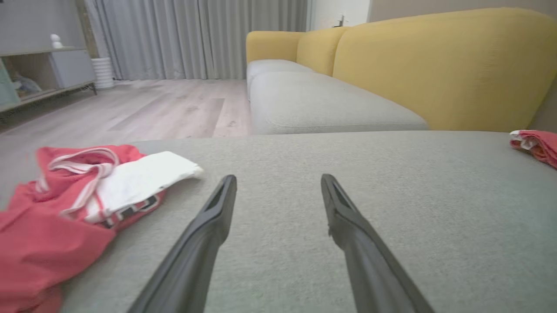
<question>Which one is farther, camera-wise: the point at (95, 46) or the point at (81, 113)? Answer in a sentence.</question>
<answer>Between the point at (81, 113) and the point at (95, 46), the one that lies farther from the camera is the point at (95, 46).</answer>
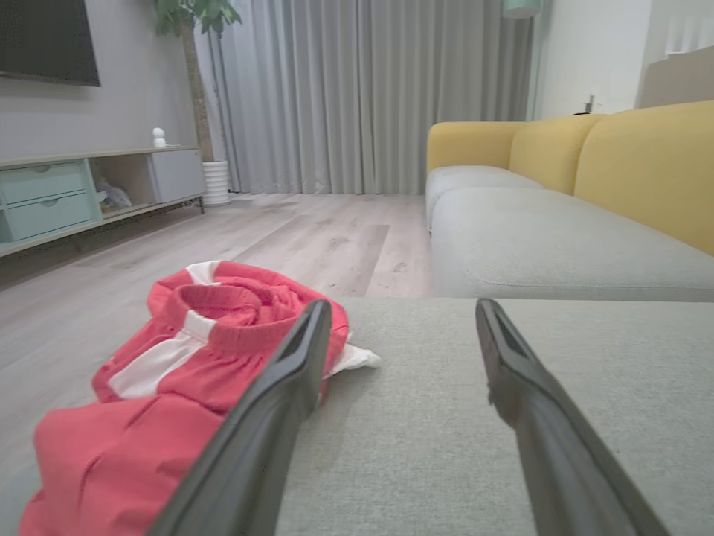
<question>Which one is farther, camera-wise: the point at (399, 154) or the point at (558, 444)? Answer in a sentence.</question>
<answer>Between the point at (558, 444) and the point at (399, 154), the one that lies farther from the camera is the point at (399, 154).</answer>
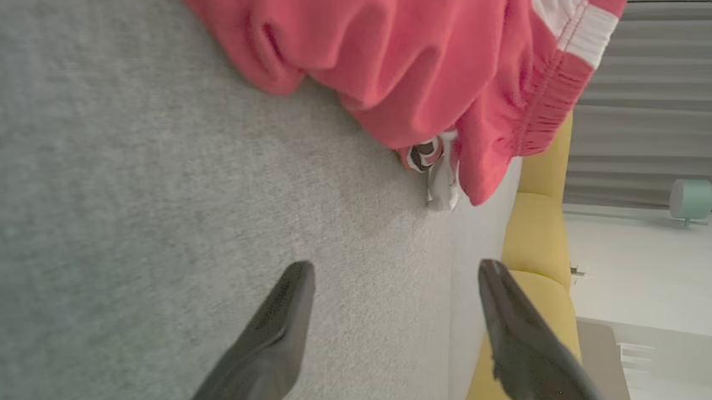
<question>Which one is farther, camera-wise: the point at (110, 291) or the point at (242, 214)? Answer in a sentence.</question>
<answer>Between the point at (242, 214) and the point at (110, 291), the one that lies farther from the camera is the point at (242, 214).</answer>
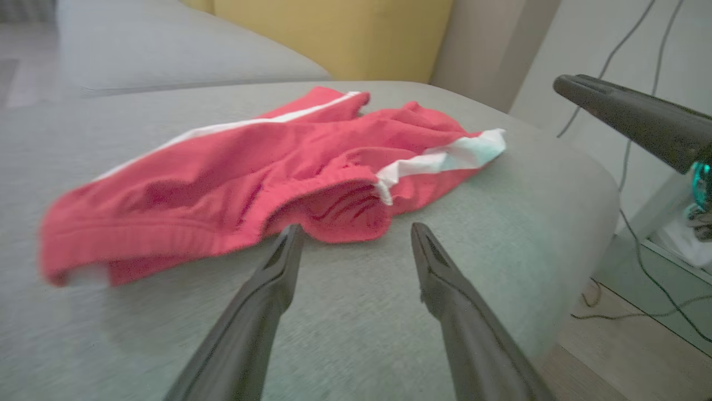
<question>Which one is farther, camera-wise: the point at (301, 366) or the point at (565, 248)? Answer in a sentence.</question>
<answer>Between the point at (565, 248) and the point at (301, 366), the one that lies farther from the camera is the point at (565, 248).</answer>
